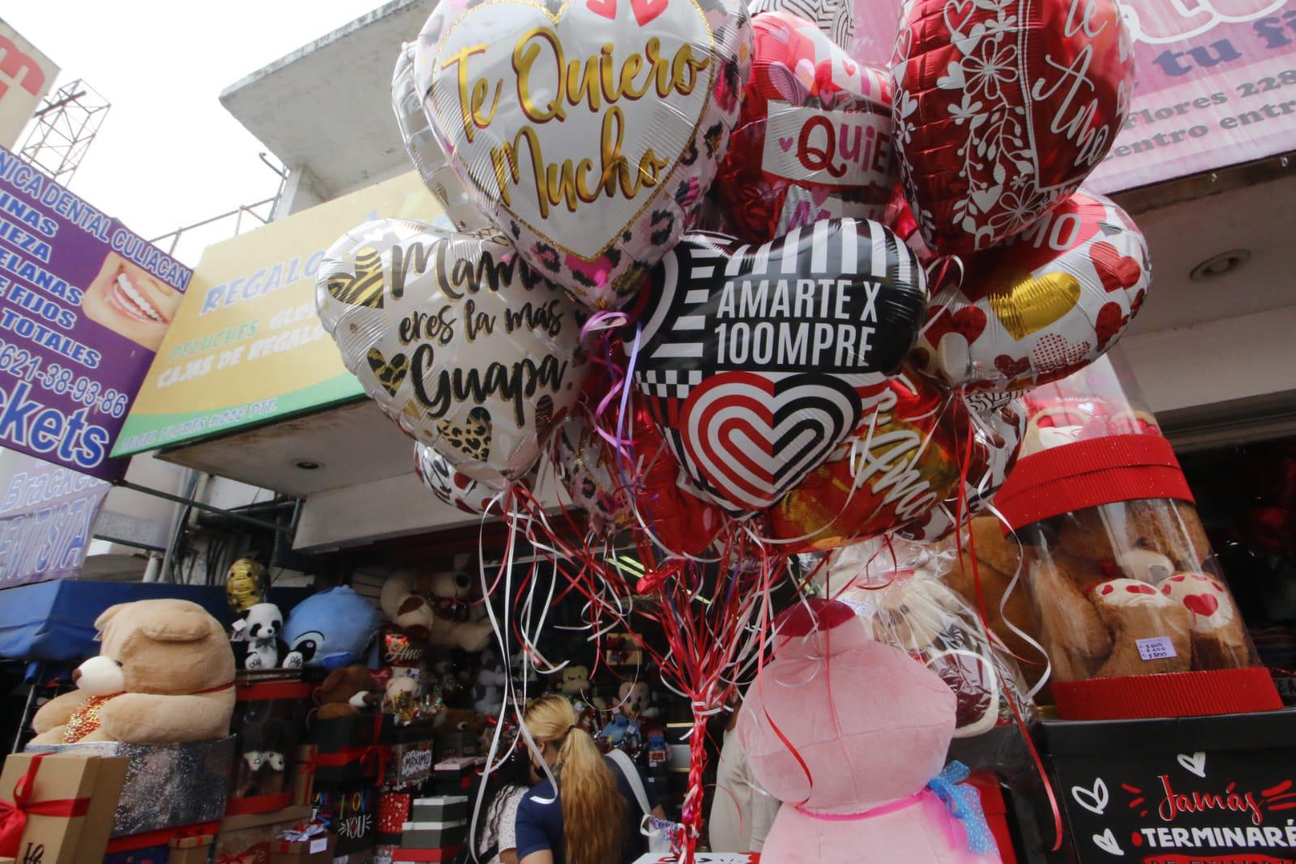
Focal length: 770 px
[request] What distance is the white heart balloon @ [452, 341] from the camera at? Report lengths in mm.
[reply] 1016
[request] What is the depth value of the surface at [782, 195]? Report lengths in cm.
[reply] 108.1
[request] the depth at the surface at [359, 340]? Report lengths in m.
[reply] 1.021
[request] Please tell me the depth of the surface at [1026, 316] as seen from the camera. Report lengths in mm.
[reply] 1027
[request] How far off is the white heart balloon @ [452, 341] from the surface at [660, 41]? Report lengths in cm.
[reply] 44.6
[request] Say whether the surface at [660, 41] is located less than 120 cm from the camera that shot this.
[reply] yep
